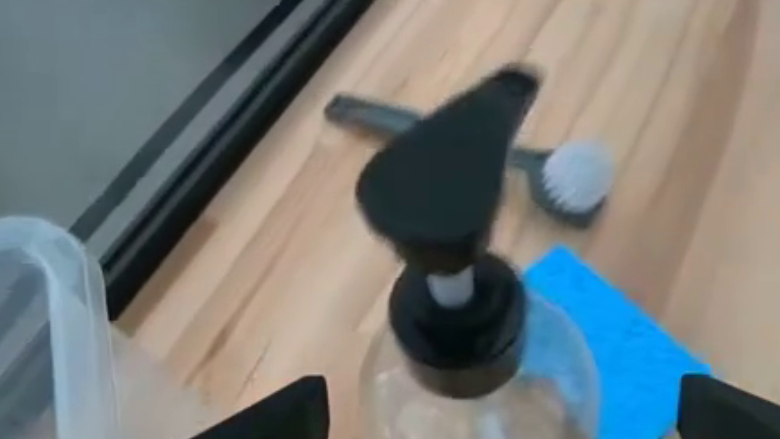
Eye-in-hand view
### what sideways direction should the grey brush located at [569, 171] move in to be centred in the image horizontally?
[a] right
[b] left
b

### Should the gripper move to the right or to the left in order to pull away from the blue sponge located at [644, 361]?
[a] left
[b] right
a

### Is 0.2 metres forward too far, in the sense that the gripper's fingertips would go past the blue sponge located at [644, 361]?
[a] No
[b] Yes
b

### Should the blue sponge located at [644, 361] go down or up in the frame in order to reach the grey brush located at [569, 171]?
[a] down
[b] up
b

